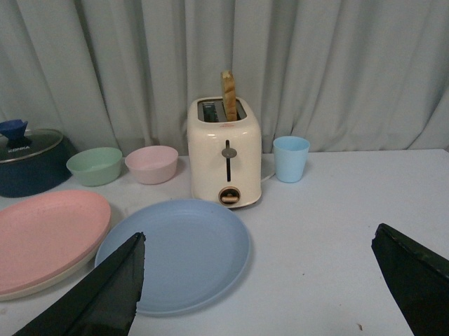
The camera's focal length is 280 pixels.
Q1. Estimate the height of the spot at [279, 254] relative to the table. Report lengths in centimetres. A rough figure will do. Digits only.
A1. 0

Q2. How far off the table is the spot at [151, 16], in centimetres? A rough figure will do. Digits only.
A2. 32

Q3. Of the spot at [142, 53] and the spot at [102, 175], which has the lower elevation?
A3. spot at [102, 175]

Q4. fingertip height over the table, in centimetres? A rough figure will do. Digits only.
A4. 27

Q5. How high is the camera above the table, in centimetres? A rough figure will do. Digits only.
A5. 34

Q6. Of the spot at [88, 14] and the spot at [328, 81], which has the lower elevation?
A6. spot at [328, 81]

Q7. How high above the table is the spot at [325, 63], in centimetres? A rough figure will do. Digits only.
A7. 23

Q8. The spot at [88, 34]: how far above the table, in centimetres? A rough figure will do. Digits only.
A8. 30

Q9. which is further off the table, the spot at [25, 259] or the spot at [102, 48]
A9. spot at [102, 48]

